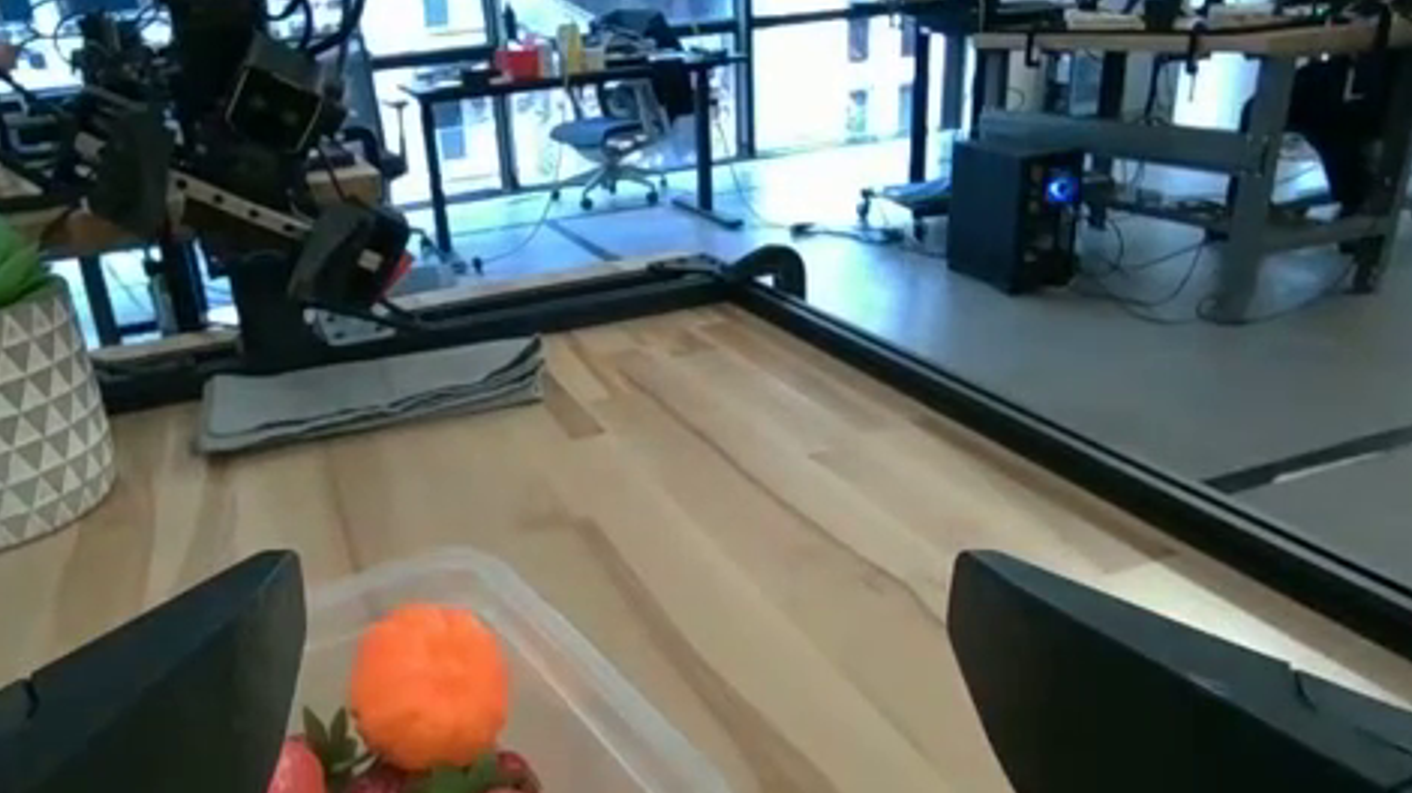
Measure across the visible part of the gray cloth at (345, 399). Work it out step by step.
Actual span: about 22.5 cm
Edge pixels: (202, 417), (539, 375)
Span in the image = sqrt((539 - 202)^2 + (417 - 375)^2) = 340 px
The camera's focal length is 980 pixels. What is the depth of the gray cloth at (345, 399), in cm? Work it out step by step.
Distance = focal length * actual span / span in the image = 980 * 22.5 / 340 = 64.9 cm
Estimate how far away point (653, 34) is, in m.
4.464
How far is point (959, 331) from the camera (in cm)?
328.4
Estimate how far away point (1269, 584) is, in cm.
40.0
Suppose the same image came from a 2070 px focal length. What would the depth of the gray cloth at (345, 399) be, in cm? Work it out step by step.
Distance = focal length * actual span / span in the image = 2070 * 22.5 / 340 = 137.0 cm
